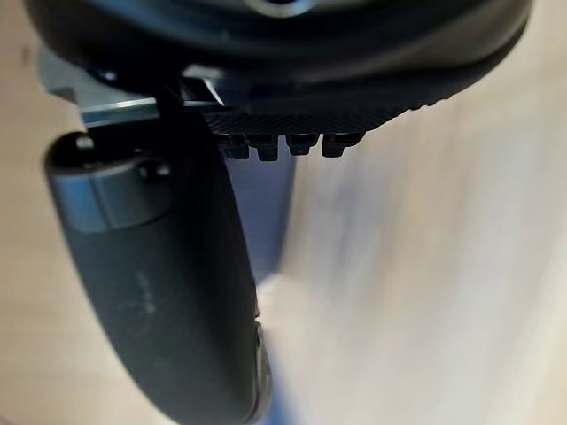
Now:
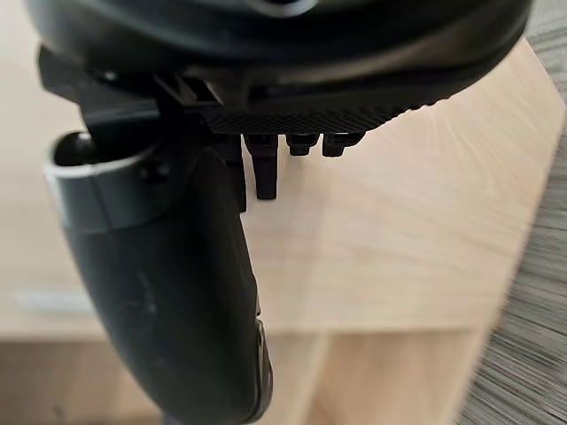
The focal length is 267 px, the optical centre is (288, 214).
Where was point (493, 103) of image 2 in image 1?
out of view
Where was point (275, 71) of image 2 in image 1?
on the gripper
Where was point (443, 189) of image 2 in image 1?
out of view
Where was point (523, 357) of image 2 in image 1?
out of view
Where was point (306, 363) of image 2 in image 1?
out of view
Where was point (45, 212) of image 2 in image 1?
out of view
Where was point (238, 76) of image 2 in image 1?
on the gripper
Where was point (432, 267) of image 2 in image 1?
out of view
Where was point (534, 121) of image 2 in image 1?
out of view
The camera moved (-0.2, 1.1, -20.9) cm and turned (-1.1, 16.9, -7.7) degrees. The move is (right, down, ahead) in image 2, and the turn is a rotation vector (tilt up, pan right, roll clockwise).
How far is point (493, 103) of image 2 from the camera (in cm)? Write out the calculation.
Same point in image 1: out of view, so can't triangulate
Depth ≈ 34.0 cm
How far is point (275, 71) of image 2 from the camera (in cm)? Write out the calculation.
Same point in image 1: it moves with the camera, so can't triangulate
Depth ≈ 4.4 cm
